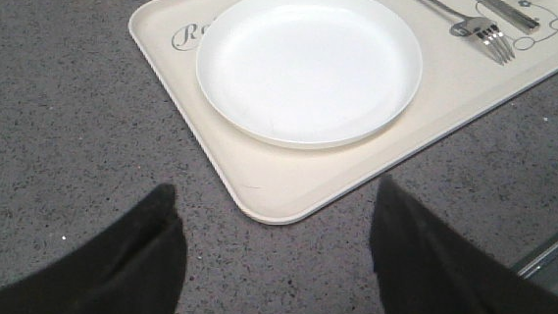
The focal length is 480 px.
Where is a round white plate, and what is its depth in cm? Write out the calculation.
Location: (311, 67)
Opposite edges: (196, 67), (421, 67)
Span in pixels = 421 - 196 = 225 px
Actual span: about 18.1 cm
Depth = focal length * actual span / span in pixels = 480 * 18.1 / 225 = 38.6 cm
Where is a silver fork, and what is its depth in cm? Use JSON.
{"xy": [479, 26], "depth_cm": 42.6}
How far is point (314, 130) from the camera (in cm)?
36.0
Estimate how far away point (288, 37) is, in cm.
42.9
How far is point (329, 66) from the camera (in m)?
0.404
